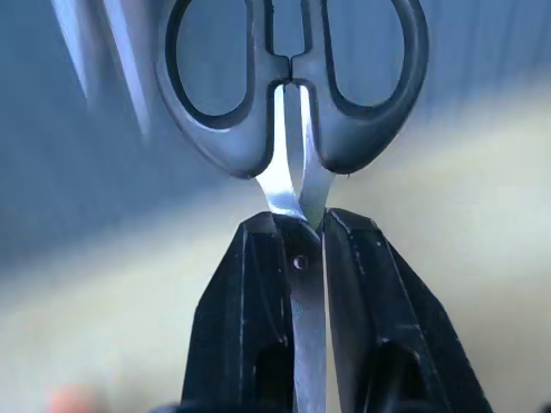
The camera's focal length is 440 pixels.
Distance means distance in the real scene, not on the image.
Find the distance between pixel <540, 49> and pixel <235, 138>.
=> I'd say 12.4 inches.
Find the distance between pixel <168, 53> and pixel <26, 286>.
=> I'd say 12.0 inches.
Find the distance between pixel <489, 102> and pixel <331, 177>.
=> I'd say 11.4 inches.
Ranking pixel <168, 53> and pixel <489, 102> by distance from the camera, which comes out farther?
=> That's pixel <489, 102>.
